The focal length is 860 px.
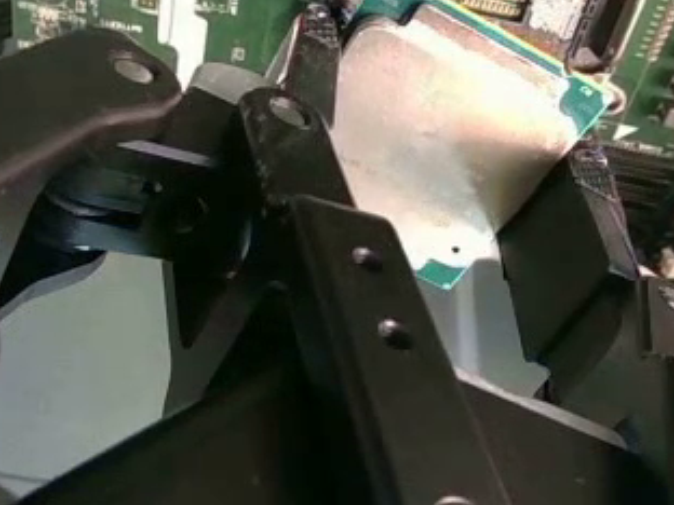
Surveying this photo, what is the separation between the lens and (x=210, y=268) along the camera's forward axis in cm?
11.0

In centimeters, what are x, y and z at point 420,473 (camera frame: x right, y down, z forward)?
(0.7, 1.7, 6.8)

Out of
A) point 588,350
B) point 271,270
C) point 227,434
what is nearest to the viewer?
point 227,434

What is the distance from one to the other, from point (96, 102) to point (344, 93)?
0.165ft

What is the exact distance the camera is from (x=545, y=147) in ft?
0.47

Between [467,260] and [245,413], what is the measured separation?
0.09 meters

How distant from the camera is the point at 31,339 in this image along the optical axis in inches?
9.35

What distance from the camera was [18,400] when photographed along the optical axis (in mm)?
223

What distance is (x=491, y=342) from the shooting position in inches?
10.85

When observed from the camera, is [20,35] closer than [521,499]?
No

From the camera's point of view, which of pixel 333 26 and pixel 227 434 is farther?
pixel 333 26

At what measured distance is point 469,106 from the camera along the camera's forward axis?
0.456 feet

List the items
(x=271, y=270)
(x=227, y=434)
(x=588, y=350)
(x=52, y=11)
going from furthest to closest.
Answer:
(x=52, y=11) > (x=588, y=350) > (x=271, y=270) > (x=227, y=434)

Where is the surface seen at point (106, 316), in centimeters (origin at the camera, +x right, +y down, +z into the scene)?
(-6.5, 1.8, 24.9)

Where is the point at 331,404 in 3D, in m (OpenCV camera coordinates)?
(0.000, 0.013, 0.076)

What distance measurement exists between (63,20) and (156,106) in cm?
18.0

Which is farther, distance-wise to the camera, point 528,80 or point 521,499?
point 528,80

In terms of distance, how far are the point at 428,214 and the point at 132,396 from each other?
4.48 inches

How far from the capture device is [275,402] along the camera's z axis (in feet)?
0.26

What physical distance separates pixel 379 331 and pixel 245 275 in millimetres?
25

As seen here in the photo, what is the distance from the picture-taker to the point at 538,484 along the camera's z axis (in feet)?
0.27

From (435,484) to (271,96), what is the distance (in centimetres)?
6.6

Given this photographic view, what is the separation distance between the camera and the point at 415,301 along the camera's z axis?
0.09 meters
